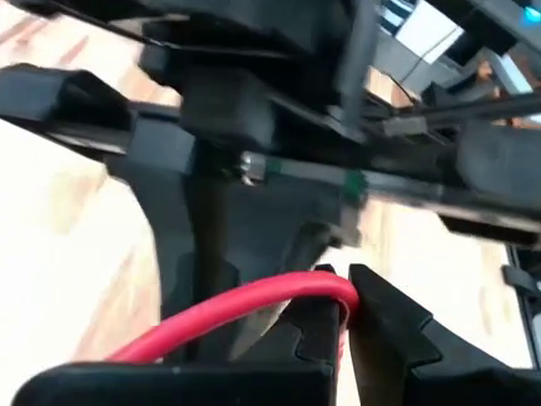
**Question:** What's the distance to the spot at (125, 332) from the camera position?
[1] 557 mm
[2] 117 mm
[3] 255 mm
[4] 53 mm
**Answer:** 3

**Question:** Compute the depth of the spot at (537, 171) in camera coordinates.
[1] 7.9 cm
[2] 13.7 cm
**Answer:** 1

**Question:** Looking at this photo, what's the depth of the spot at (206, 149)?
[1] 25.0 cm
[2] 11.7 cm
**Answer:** 2

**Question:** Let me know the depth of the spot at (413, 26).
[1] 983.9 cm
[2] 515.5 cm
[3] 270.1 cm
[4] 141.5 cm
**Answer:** 3

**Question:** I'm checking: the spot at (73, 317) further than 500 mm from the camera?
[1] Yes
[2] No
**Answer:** 2

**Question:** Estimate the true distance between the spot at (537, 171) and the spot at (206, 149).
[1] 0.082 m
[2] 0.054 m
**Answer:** 1

